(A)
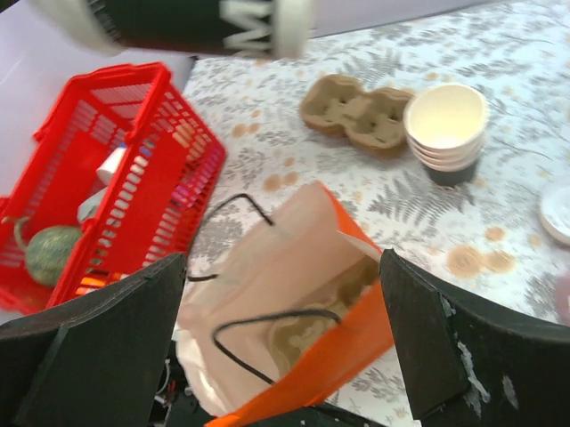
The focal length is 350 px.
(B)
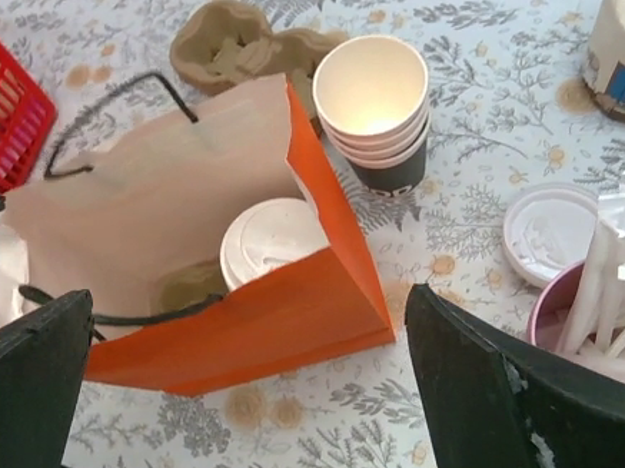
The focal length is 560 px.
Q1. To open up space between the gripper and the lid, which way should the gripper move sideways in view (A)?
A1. left

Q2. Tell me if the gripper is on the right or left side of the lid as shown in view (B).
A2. left

